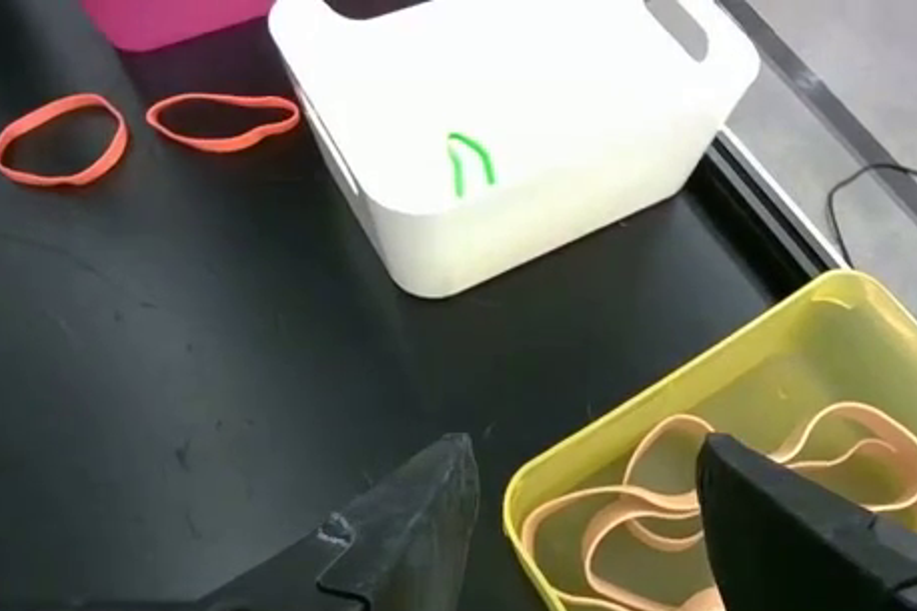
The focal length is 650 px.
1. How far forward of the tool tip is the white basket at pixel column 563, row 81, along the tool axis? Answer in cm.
31.1 cm
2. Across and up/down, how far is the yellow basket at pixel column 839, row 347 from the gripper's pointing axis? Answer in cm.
12.6 cm to the right, 4.3 cm down
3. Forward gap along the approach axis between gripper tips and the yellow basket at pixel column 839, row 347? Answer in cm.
17.9 cm
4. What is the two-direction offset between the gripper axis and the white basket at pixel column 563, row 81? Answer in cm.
0.5 cm to the right, 7.2 cm up
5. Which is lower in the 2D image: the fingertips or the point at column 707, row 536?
the point at column 707, row 536
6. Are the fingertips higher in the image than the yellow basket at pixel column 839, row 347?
no
